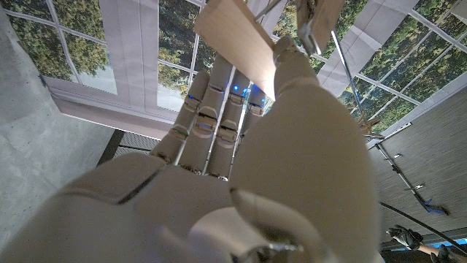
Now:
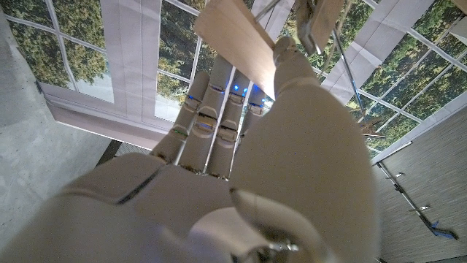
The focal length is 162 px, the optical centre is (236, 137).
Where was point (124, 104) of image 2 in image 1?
[127, 95]
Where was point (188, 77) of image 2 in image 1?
[188, 66]
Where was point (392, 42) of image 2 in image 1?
[393, 24]
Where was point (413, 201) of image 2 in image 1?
[409, 181]
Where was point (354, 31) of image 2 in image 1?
[354, 15]
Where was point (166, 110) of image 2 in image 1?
[168, 100]
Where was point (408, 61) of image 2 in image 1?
[408, 43]
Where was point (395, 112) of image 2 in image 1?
[393, 95]
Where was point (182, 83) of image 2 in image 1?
[183, 73]
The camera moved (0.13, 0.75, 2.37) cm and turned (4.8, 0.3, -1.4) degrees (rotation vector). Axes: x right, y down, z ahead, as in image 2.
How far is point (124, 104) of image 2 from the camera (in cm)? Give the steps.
Match in image 1: (127, 95)
Lens distortion: small
Corrected for the turn = (127, 95) rotated by (-4.8, -0.3, 1.4) degrees = (129, 106)
Disparity in x = 129 - 124 = 5 px, too small to triangulate
Depth: about 65.6 cm
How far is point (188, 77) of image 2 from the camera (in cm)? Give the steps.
Match in image 1: (188, 66)
Lens distortion: small, but non-square pixels can throw off triangulation
Depth: about 57.9 cm
